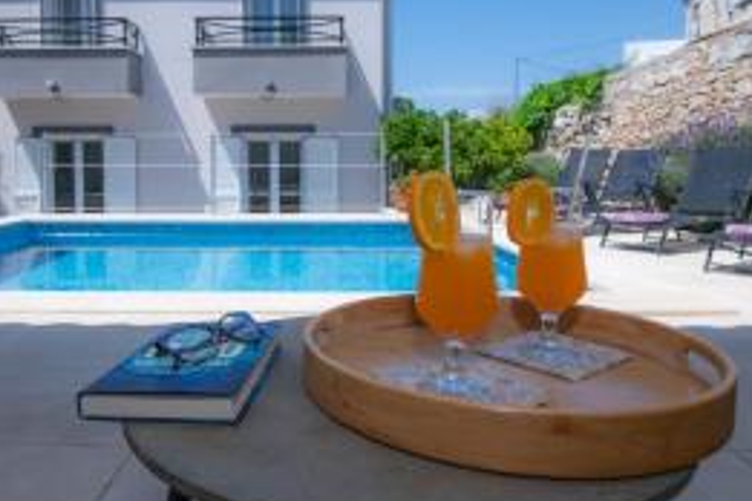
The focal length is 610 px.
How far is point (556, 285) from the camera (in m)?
1.12
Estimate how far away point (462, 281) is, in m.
1.01
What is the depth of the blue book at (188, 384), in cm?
87.4
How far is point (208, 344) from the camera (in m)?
1.08
